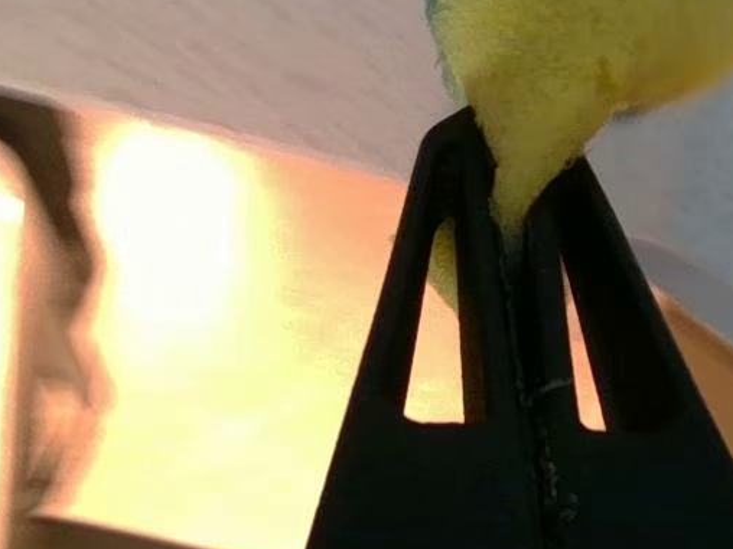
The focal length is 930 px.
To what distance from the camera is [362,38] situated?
0.24 m

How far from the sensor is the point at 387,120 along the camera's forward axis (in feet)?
0.80

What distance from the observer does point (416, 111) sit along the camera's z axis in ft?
0.81

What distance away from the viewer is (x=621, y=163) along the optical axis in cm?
27.0

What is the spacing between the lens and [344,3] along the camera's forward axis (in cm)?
23.3

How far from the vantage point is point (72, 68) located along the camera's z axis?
22.5cm

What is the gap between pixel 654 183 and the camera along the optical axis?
0.874 feet

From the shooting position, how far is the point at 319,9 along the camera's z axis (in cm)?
23.2
